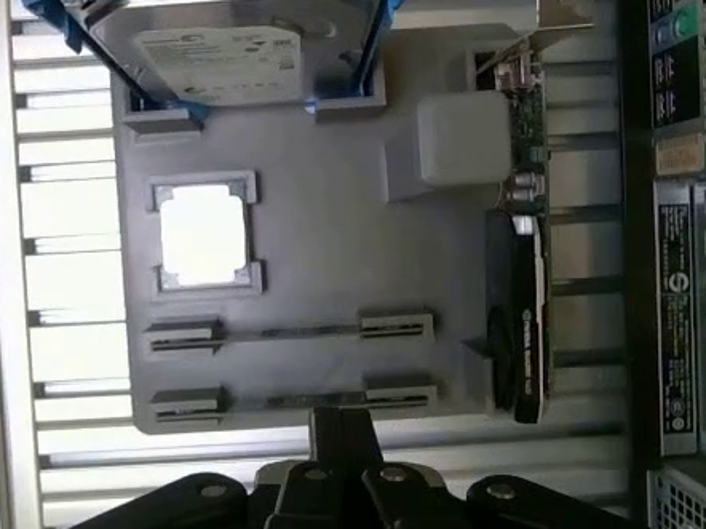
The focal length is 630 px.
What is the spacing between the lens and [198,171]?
12.75 inches

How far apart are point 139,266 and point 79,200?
51mm

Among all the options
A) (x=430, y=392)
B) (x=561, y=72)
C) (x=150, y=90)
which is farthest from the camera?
(x=561, y=72)

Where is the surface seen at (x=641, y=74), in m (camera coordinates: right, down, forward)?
(0.147, -0.098, 0.332)

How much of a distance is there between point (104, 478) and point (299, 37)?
10.36 inches

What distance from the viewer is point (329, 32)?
22.1cm

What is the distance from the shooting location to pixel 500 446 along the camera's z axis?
0.357 m

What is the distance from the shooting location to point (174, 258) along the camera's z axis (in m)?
0.313

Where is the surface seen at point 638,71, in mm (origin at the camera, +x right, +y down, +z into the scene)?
(146, -100, 332)

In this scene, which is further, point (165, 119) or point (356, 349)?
point (356, 349)

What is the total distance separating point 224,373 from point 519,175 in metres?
0.178

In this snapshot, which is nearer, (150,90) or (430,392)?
(150,90)

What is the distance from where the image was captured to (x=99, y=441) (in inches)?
13.41

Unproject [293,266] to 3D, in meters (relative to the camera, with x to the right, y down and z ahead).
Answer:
(-0.032, 0.001, 0.331)

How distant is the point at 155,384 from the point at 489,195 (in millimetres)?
203

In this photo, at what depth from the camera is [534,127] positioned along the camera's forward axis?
0.264 meters

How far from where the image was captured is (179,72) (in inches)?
9.83

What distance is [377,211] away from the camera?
334mm

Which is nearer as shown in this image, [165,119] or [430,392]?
[165,119]

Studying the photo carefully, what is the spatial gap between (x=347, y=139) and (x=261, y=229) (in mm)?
65

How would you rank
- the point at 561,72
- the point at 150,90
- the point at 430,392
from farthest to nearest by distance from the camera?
the point at 561,72 → the point at 430,392 → the point at 150,90

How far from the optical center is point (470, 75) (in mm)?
299

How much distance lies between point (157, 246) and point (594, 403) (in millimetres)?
253
